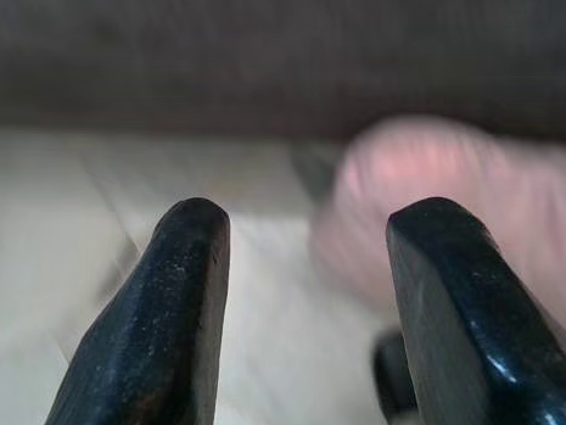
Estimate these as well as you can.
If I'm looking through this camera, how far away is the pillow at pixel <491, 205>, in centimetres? 34.4 cm
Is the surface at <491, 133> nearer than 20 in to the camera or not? yes
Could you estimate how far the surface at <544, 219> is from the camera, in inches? 13.7 in
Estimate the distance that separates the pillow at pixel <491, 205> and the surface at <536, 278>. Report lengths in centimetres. 7.8 cm
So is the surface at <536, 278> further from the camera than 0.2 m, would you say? yes
